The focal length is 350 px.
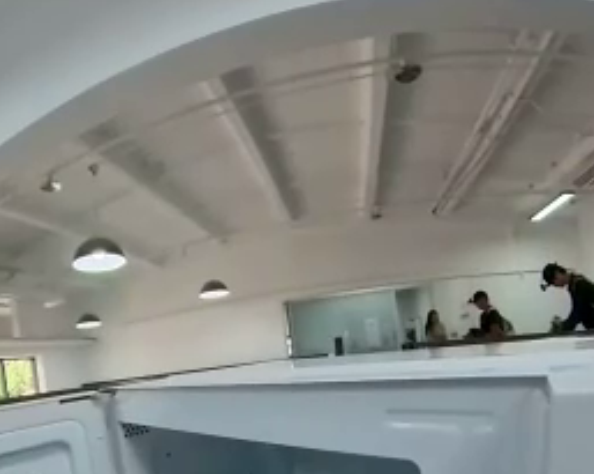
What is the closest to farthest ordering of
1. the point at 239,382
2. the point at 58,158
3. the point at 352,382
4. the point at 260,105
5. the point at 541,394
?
1. the point at 541,394
2. the point at 352,382
3. the point at 239,382
4. the point at 58,158
5. the point at 260,105

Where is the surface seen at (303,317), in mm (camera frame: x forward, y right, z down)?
(5292, 126, 1197)

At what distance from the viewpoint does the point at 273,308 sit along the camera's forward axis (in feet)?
17.265

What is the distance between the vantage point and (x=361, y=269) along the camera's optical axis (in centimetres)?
540.0

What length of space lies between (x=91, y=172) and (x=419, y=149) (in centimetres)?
376.4

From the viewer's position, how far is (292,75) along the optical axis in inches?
125.82

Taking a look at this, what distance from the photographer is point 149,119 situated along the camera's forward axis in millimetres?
3185

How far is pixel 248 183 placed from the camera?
487.9 centimetres

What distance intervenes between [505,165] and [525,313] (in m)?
2.067

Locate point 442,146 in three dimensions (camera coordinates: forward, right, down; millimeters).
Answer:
(4550, 1768, -1162)

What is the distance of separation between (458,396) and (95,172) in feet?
13.502

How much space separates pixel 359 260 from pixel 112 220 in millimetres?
3614

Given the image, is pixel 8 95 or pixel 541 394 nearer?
pixel 541 394

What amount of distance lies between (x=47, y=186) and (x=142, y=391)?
135.01 inches

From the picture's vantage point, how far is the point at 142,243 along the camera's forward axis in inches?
201.89

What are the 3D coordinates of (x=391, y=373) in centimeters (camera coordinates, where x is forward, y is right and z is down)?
(13.5, 4.0, 5.2)

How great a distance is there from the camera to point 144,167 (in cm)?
400.3

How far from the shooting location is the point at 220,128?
386.6 cm

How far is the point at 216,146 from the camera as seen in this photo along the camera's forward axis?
162.15 inches

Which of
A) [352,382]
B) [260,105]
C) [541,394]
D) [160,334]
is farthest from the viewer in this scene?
[160,334]

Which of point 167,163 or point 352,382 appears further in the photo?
point 167,163

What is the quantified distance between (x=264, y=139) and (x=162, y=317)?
3.068 meters

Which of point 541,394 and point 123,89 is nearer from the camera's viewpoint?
point 541,394
